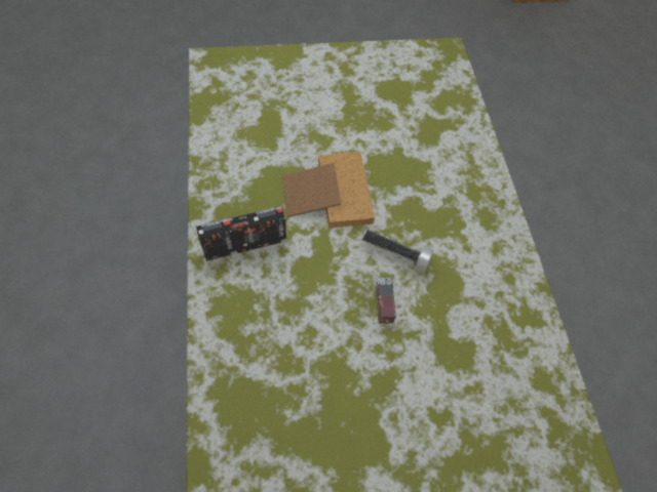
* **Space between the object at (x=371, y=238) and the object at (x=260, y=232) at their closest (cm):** 10.7 centimetres
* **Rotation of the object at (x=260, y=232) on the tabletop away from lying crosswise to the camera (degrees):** 18 deg
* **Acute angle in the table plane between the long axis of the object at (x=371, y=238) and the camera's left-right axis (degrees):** 25 deg
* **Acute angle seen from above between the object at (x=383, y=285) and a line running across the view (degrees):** 88 deg
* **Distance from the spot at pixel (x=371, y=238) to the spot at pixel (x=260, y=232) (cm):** 15.5 centimetres
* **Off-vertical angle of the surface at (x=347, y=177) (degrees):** 90 deg
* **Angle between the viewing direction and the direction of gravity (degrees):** 28 deg
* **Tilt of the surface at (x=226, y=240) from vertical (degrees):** 0 deg
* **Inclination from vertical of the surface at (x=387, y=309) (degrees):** 90 deg
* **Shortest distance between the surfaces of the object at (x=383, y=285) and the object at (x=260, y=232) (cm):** 14.2 centimetres
